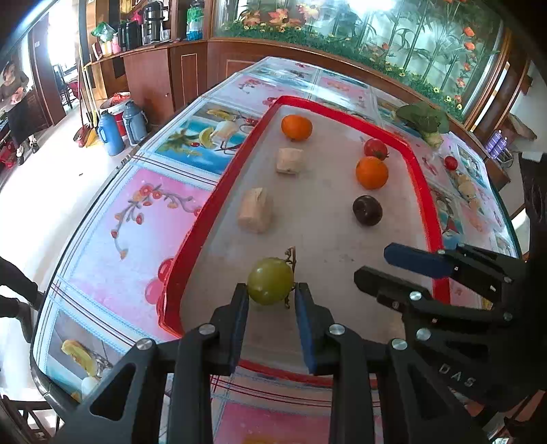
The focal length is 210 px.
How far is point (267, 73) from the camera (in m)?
0.35
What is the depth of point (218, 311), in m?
0.09
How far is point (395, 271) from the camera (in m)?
0.16
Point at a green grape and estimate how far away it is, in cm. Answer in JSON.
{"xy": [270, 281], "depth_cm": 10.8}
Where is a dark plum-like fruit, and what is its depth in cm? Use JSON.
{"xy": [367, 208], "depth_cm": 16.4}
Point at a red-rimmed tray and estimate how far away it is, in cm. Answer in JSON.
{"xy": [190, 248], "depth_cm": 12.3}
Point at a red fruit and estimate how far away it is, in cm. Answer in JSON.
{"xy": [375, 147], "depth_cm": 21.3}
